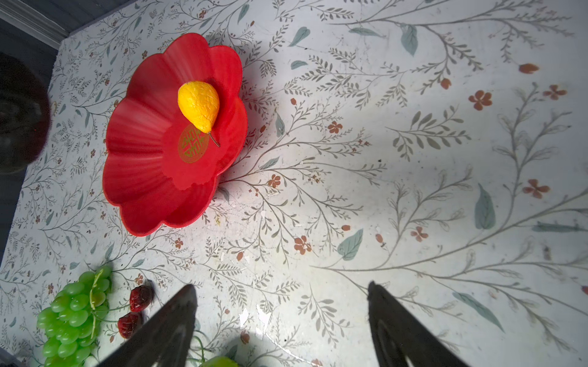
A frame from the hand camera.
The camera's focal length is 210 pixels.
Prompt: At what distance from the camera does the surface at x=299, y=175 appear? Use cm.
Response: Seen from the camera, the surface at x=299, y=175 lies at a depth of 23.7 cm.

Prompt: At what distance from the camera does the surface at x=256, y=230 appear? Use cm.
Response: Seen from the camera, the surface at x=256, y=230 lies at a depth of 24.6 cm.

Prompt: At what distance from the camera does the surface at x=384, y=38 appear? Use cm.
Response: Seen from the camera, the surface at x=384, y=38 lies at a depth of 22.7 cm.

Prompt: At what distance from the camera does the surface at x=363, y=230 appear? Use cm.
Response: Seen from the camera, the surface at x=363, y=230 lies at a depth of 20.1 cm.

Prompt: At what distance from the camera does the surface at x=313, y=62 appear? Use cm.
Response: Seen from the camera, the surface at x=313, y=62 lies at a depth of 25.6 cm.

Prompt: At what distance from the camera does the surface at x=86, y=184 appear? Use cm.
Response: Seen from the camera, the surface at x=86, y=184 lies at a depth of 40.5 cm.

